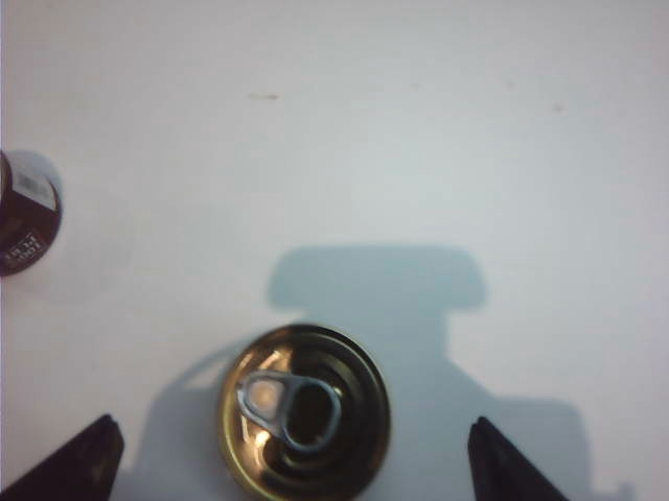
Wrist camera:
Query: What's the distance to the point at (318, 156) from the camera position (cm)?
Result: 21 cm
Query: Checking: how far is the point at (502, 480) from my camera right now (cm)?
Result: 8 cm
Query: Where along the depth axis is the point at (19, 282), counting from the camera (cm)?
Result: 21 cm
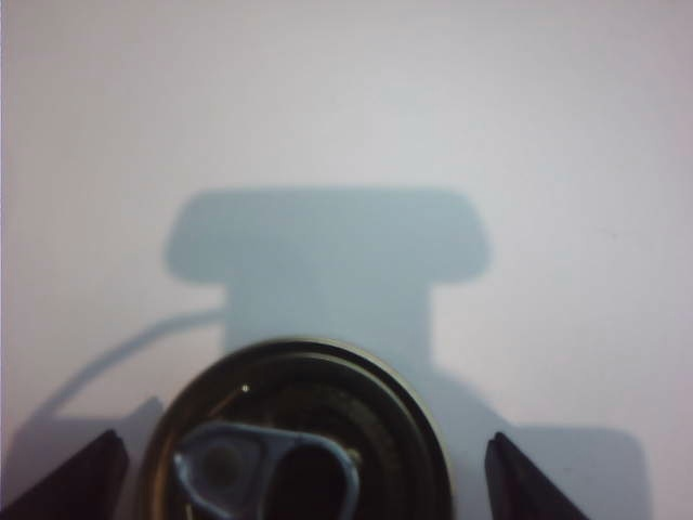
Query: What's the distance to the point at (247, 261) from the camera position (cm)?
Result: 13 cm
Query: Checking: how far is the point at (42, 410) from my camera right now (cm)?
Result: 13 cm
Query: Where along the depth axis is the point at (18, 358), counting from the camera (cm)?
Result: 13 cm
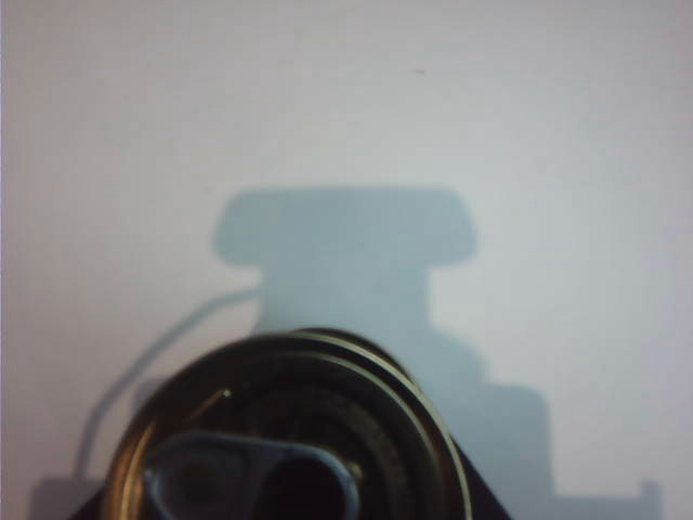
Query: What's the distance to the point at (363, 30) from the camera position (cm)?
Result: 18 cm
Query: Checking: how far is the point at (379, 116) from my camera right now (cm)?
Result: 18 cm
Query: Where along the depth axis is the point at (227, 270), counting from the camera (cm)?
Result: 17 cm
